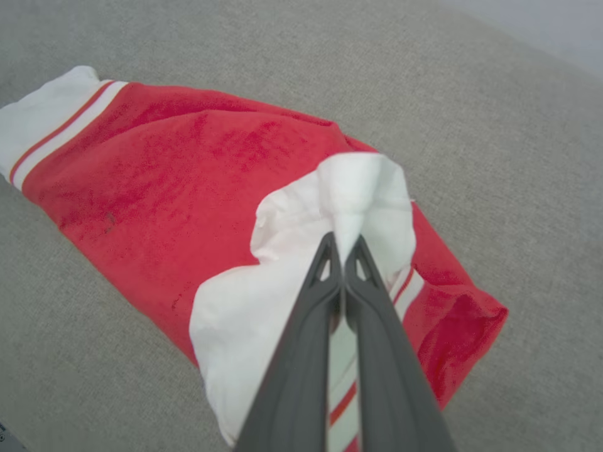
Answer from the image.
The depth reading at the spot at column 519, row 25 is 409 millimeters.
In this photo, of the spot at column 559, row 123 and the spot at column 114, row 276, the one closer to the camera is the spot at column 114, row 276.
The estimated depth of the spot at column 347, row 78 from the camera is 247 millimeters.
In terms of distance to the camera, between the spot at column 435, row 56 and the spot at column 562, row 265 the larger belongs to the spot at column 435, row 56.
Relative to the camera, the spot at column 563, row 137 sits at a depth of 226 millimeters.
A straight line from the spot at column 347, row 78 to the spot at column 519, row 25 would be 374 millimeters long.
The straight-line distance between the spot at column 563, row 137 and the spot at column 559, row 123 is 14 millimeters.
